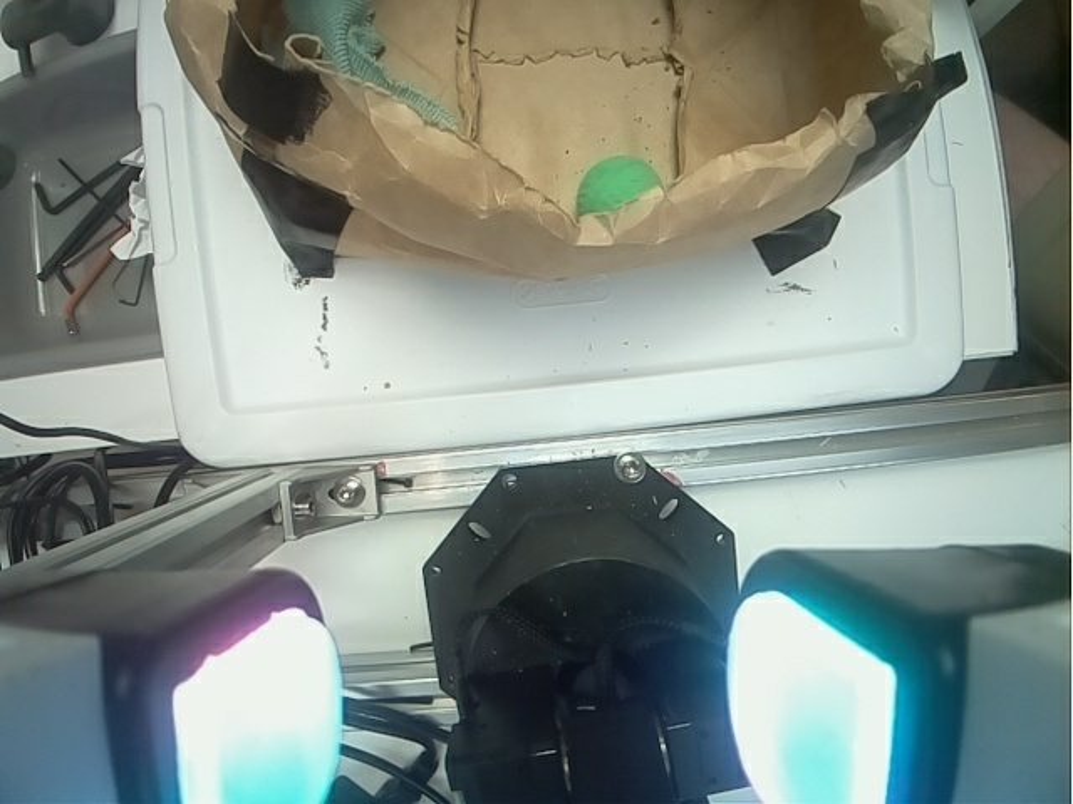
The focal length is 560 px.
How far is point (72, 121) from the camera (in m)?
0.30
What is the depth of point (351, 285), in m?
0.28
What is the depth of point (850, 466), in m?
0.28
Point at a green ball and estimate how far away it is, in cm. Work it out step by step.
Pixel: (616, 180)
Opposite edges: (577, 201), (649, 165)
Size in the image = sqrt((649 - 577)**2 + (201 - 165)**2) = 80 px
Actual size ~ 4.1 cm
Distance = focal length * actual size / size in the image = 560 * 4.1 / 80 = 28.7 cm
